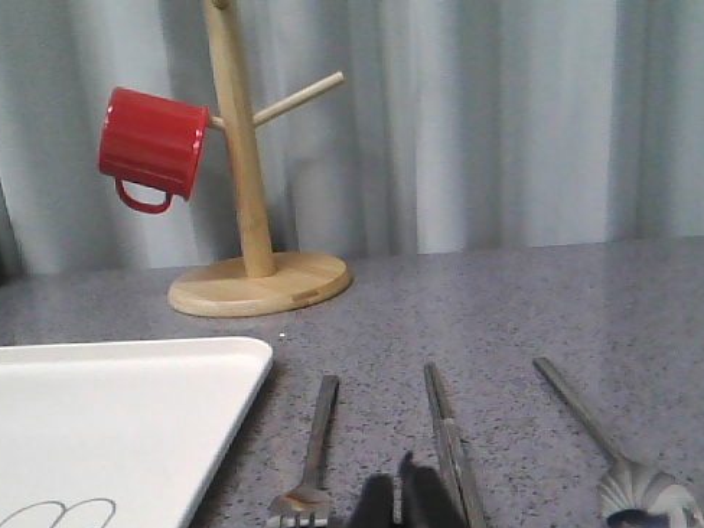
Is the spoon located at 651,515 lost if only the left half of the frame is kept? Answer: yes
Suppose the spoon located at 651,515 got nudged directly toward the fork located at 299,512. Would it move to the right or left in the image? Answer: left
